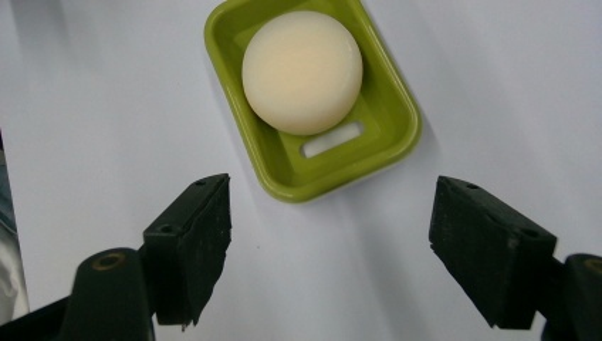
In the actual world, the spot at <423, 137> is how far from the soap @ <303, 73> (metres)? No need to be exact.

0.09

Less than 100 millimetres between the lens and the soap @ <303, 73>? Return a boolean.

false

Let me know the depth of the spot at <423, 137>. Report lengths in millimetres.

194

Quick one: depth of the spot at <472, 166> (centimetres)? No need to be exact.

19

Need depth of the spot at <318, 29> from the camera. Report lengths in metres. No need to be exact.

0.16

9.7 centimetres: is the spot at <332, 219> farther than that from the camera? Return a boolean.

true

